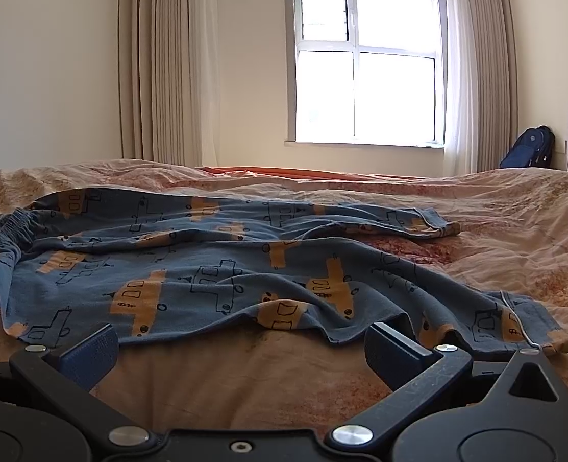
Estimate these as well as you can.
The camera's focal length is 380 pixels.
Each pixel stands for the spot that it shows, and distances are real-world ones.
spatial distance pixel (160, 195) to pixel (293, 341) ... 15 inches.
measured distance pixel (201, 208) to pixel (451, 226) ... 14 inches.
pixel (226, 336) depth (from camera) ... 11 inches.
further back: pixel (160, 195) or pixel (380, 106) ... Pixel (380, 106).
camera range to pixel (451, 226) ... 19 inches.
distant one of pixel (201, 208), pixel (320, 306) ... Pixel (201, 208).
